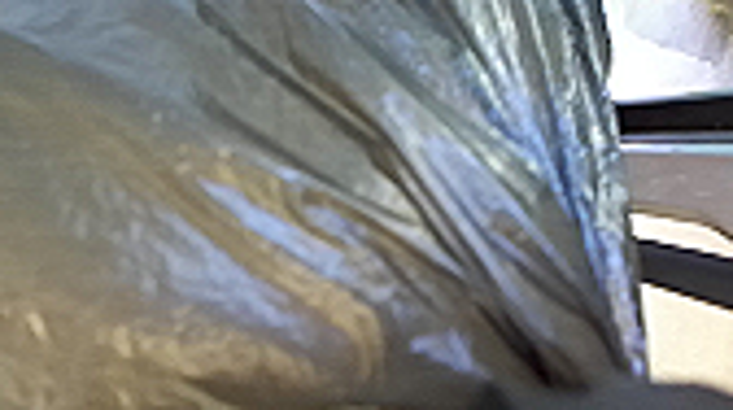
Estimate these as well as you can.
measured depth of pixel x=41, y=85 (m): 0.10
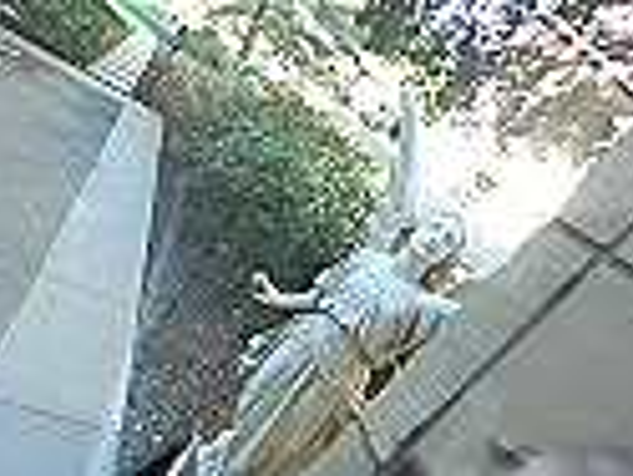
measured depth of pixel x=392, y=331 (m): 1.02
